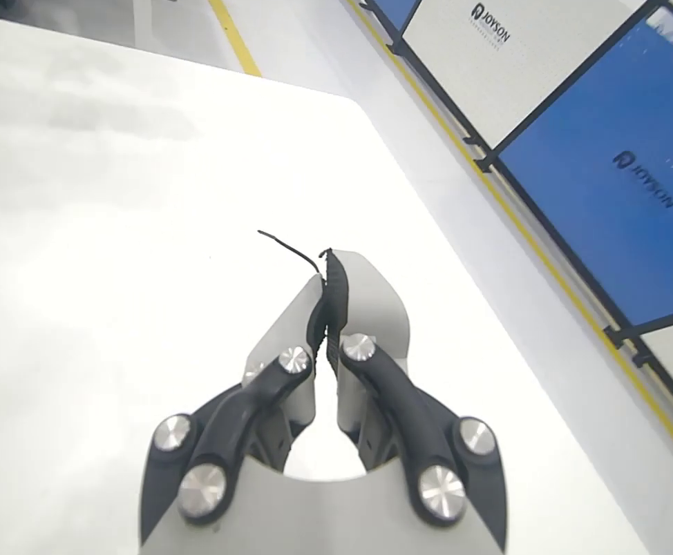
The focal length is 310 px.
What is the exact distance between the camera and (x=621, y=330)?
1610 mm

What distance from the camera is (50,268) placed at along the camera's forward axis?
0.260 m

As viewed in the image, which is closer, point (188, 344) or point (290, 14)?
point (188, 344)

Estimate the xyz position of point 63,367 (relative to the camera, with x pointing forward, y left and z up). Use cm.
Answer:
(23.6, 19.9, -6.6)

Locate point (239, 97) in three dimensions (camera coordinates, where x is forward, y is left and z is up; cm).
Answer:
(43.6, 13.6, 25.5)

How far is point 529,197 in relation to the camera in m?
1.850

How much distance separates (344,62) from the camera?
1.933 metres

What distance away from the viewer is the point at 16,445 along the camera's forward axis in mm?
207

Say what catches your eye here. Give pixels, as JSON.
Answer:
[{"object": "thin black zip tie", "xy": [307, 257]}]

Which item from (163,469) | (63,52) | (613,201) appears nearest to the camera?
(163,469)

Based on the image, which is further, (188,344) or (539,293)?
(539,293)

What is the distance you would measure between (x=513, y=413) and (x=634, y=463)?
148.0cm

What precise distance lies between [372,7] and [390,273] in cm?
297.0

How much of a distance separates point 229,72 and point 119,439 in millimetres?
464

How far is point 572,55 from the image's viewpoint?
1519 mm

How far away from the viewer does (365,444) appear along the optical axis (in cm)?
8.7

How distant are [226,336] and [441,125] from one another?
2182 mm

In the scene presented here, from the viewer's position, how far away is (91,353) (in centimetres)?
24.6
